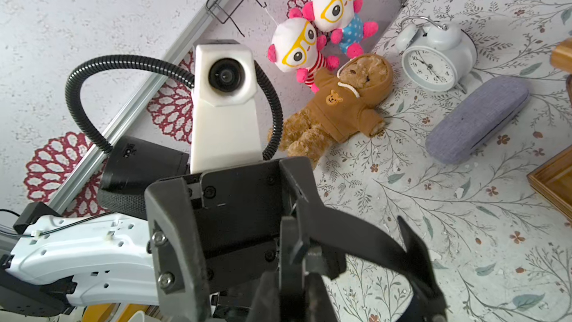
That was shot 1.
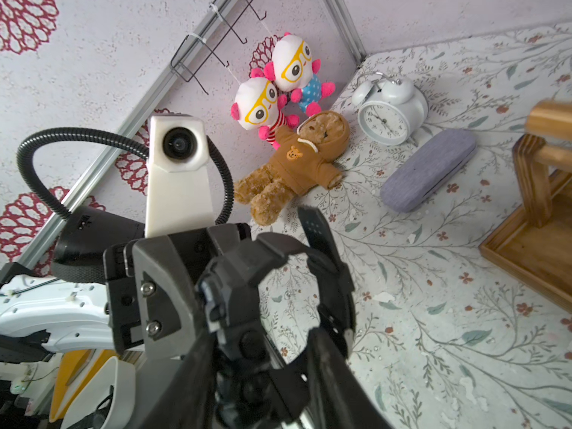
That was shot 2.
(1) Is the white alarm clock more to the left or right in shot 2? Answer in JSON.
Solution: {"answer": "right"}
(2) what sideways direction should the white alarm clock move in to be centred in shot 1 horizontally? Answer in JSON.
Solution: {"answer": "left"}
